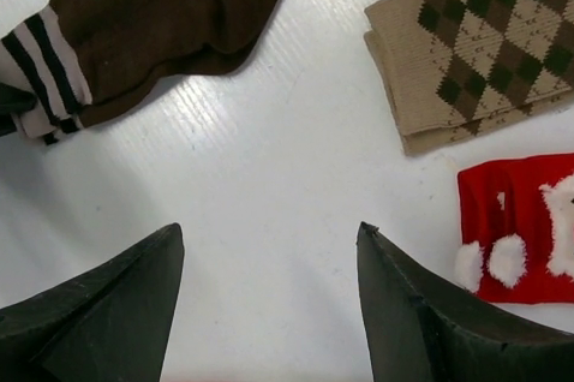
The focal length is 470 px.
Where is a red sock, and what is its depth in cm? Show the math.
Position in the image: (558, 228)
Edge pixels: (557, 155), (557, 302)
Span in the image = 302 - 155 = 147 px
Physical span ~ 8.0 cm
Distance = focal length * physical span / span in the image = 470 * 8.0 / 147 = 25.6 cm
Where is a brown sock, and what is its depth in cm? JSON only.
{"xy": [500, 40], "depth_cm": 24.1}
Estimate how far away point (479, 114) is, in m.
0.249
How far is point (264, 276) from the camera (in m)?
0.294
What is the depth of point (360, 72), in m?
0.266
